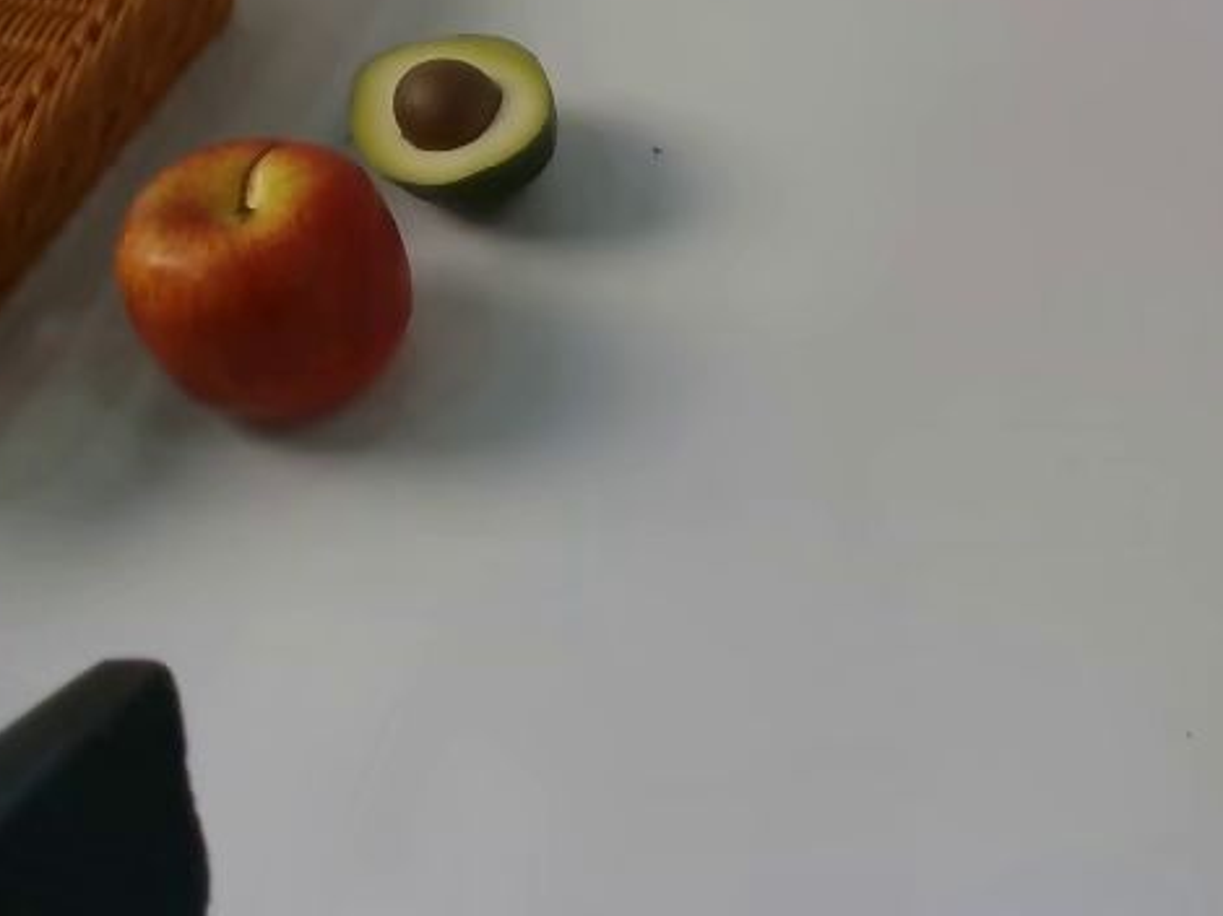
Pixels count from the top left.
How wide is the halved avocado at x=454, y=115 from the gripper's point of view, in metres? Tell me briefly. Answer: The halved avocado at x=454, y=115 measures 0.069m across.
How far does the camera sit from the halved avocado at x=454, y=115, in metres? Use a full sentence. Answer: Relative to the camera, the halved avocado at x=454, y=115 sits at a depth of 0.498m.
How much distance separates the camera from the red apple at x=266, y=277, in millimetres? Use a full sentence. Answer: The estimated depth of the red apple at x=266, y=277 from the camera is 427mm.
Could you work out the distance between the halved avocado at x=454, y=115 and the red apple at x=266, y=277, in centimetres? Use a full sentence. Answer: The direct distance between the halved avocado at x=454, y=115 and the red apple at x=266, y=277 works out to 9.6cm.
